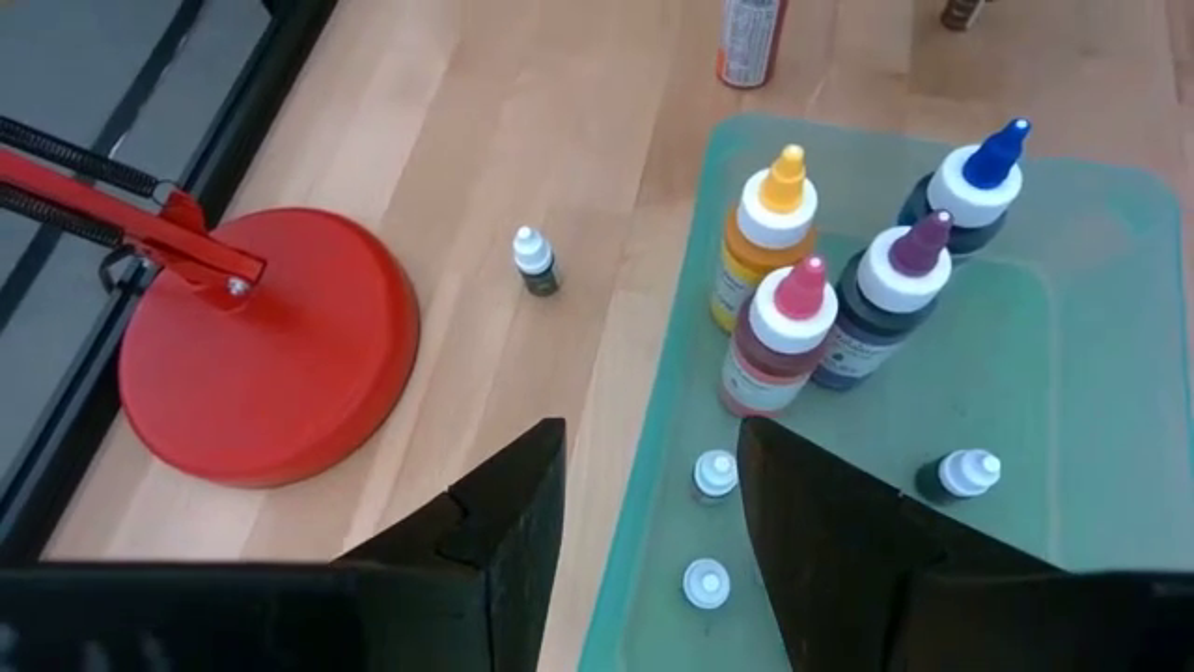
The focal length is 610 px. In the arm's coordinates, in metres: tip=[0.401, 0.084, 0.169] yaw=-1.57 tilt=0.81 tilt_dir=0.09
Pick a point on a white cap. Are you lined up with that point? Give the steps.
White cap: at (706, 577)
Spot straight below the gripper: (662, 558)
Error right in the image ≈ 0.016 m
Error up in the image ≈ -0.011 m
Image right, in the arm's axes = (cos(yaw), sin(yaw)) = (cos(-1.57), sin(-1.57)) = (0.001, -1.000)
Image up, in the arm's axes = (-sin(yaw), cos(yaw)) = (1.000, 0.001)
Move = error right * image right + error up * image up = 0.016 * (0.001, -1.000) + (-0.011) * (1.000, 0.001) = (-0.011, -0.016) m
Goal = tip + move = (0.401, 0.084) + (-0.011, -0.016) = (0.390, 0.068) m
Length of the move = sqrt((-0.011)^2 + (-0.016)^2) = 0.019 m
Lined up (within 0.02 m)? 0.019 < 0.02, so yes
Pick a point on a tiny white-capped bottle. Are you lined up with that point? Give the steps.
Tiny white-capped bottle: at (532, 249)
Spot straight below the gripper: (662, 558)
Error right in the image ≈ -0.056 m
Error up in the image ≈ 0.134 m
Image right, in the arm's axes = (cos(yaw), sin(yaw)) = (cos(-1.57), sin(-1.57)) = (0.001, -1.000)
Image up, in the arm's axes = (-sin(yaw), cos(yaw)) = (1.000, 0.001)
Move = error right * image right + error up * image up = -0.056 * (0.001, -1.000) + 0.134 * (1.000, 0.001) = (0.134, 0.056) m
Goal = tip + move = (0.401, 0.084) + (0.134, 0.056) = (0.535, 0.140) m
Length of the move = sqrt(0.134^2 + 0.056^2) = 0.145 m
Lined up (within 0.02 m)? 0.145 >= 0.02, so no
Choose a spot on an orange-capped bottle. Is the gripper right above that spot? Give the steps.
Orange-capped bottle: at (769, 239)
Spot straight below the gripper: (662, 558)
Error right in the image ≈ 0.043 m
Error up in the image ≈ 0.099 m
Image right, in the arm's axes = (cos(yaw), sin(yaw)) = (cos(-1.57), sin(-1.57)) = (0.001, -1.000)
Image up, in the arm's axes = (-sin(yaw), cos(yaw)) = (1.000, 0.001)
Move = error right * image right + error up * image up = 0.043 * (0.001, -1.000) + 0.099 * (1.000, 0.001) = (0.099, -0.043) m
Goal = tip + move = (0.401, 0.084) + (0.099, -0.043) = (0.500, 0.041) m
Length of the move = sqrt(0.099^2 + (-0.043)^2) = 0.108 m
Lined up (within 0.02 m)? 0.108 >= 0.02, so no
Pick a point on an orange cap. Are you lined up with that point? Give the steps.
Orange cap: at (780, 195)
Spot straight below the gripper: (662, 558)
Error right in the image ≈ 0.046 m
Error up in the image ≈ 0.108 m
Image right, in the arm's axes = (cos(yaw), sin(yaw)) = (cos(-1.57), sin(-1.57)) = (0.001, -1.000)
Image up, in the arm's axes = (-sin(yaw), cos(yaw)) = (1.000, 0.001)
Move = error right * image right + error up * image up = 0.046 * (0.001, -1.000) + 0.108 * (1.000, 0.001) = (0.108, -0.046) m
Goal = tip + move = (0.401, 0.084) + (0.108, -0.046) = (0.509, 0.038) m
Length of the move = sqrt(0.108^2 + (-0.046)^2) = 0.117 m
Lined up (within 0.02 m)? 0.117 >= 0.02, so no
